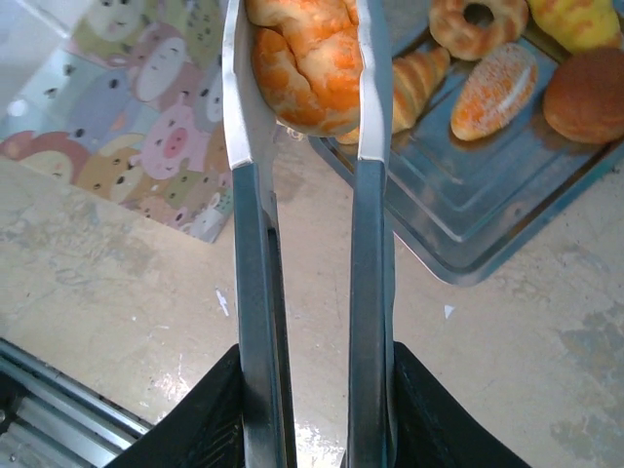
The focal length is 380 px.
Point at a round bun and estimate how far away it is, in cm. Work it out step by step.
Pixel: (583, 97)
Edge pixels: (583, 53), (583, 142)
Size in pixels = 142 - 53 = 89 px
True size: about 8.7 cm
Distance = focal length * true size / size in pixels = 380 * 8.7 / 89 = 37.1 cm
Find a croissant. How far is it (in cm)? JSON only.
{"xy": [419, 70], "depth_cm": 40.3}
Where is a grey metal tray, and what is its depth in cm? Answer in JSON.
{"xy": [466, 204], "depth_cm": 40.2}
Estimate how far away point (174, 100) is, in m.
0.271
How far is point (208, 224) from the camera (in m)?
0.409
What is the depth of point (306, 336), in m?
0.404
